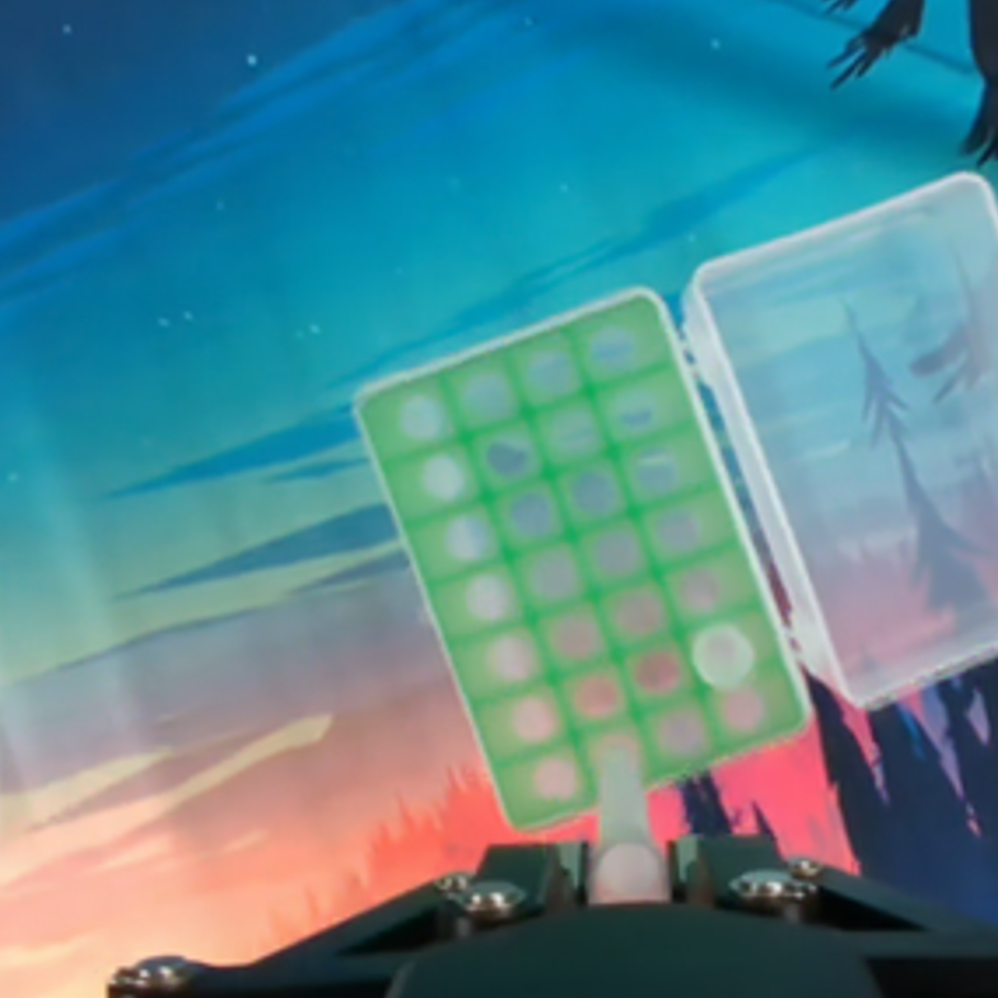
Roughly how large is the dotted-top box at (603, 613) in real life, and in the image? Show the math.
Real size ≈ 12.2 cm
Edge pixels: (505, 346), (664, 780)
Size in pixels = √((664 − 505)² + (780 − 346)²) = 462 px
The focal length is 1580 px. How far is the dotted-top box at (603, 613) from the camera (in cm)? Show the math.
Depth = focal length × real size / size in pixels = 1580 × 12.2 / 462 = 41.7 cm
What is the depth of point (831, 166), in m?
0.546
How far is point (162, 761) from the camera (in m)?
0.548
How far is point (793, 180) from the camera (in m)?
0.547
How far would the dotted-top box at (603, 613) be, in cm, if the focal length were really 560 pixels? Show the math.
Depth = focal length × real size / size in pixels = 560 × 12.2 / 462 = 14.8 cm
